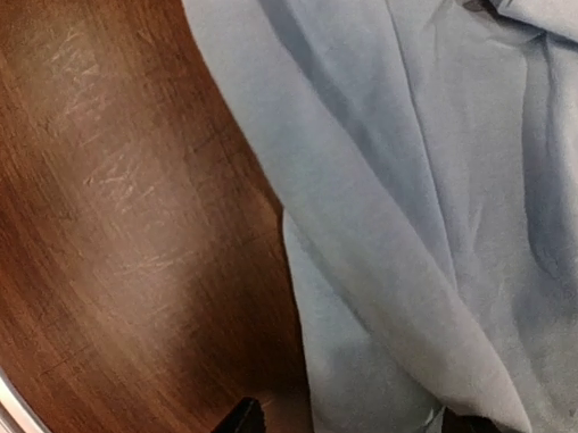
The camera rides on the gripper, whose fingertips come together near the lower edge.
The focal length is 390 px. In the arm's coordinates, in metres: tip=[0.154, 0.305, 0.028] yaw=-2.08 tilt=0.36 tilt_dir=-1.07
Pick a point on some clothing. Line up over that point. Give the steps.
Clothing: pixel (484, 171)
Where the gripper would land: (346, 397)
Offset right in the image ≈ 0.039 m
Offset up in the image ≈ 0.063 m
Image right, in the arm's axes = (cos(yaw), sin(yaw)) = (cos(-2.08), sin(-2.08)) = (-0.487, -0.873)
Image up, in the arm's axes = (-sin(yaw), cos(yaw)) = (0.873, -0.487)
Move = offset right * image right + offset up * image up = 0.039 * (-0.487, -0.873) + 0.063 * (0.873, -0.487) = (0.036, -0.065) m
New position = tip + move = (0.154, 0.305) + (0.036, -0.065) = (0.190, 0.240) m
Length of the move = sqrt(0.036^2 + (-0.065)^2) = 0.074 m
Lined up already (within 0.02 m)? 0.074 >= 0.02, so no
